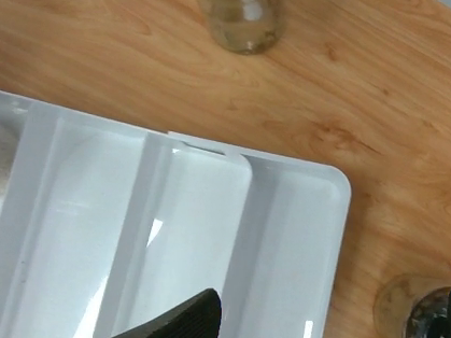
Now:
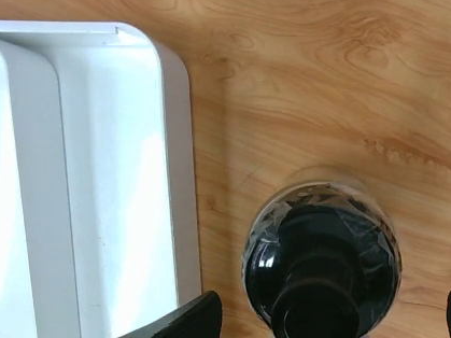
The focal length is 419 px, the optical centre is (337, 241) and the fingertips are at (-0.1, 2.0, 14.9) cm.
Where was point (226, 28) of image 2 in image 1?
[373, 176]
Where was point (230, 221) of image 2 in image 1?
[348, 304]
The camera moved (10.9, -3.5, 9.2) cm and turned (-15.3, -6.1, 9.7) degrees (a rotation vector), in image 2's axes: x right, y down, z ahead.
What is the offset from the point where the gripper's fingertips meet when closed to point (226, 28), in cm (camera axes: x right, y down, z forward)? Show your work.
Match in image 1: (373, 176)
Lens distortion: small
Corrected for the turn = (373, 176) rotated by (15.3, 6.1, -9.7) degrees = (401, 42)
Shift in x = 401 - 226 = 175 px
Pixels from centre = 401 - 337 = 64 px
Depth = (focal length * move right - pixels from centre * move ahead) / shift = (419 * 10.9 - 64 * 9.2) / 175 = (4567.1 - 588.8) / 175 = 3978.3 / 175 = 22.7 cm
Right of the camera: about -6.1 cm
Down from the camera: about -11.7 cm
From the fingertips = (right, down, depth) - fingertips = (-6.1, -11.7, 22.7) - (-0.1, 2.0, 14.9) = (-6.0, -13.7, 7.8) cm
Between the fingers? no
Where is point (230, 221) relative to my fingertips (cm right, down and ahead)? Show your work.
Match in image 1: (348, 304)
Lens distortion: small
Corrected for the turn = (348, 304) rotated by (15.3, 6.1, -9.7) degrees = (394, 185)
Shift in x = 394 - 230 = 164 px
Pixels from centre = 394 - 337 = 57 px
Depth = (focal length * move right - pixels from centre * move ahead) / shift = (419 * 10.9 - 57 * 9.2) / 164 = (4567.1 - 524.4) / 164 = 4042.7 / 164 = 24.7 cm
Right of the camera = (x - centre x) * depth / focal length = (230 - 337) * 24.7 / 419 = -6.3 cm
Down from the camera = (y - centre y) * depth / focal length = (221 - 241) * 24.7 / 419 = -1.2 cm
From the fingertips = (right, down, depth) - fingertips = (-6.3, -1.2, 24.7) - (-0.1, 2.0, 14.9) = (-6.2, -3.2, 9.8) cm
Between the fingers? no
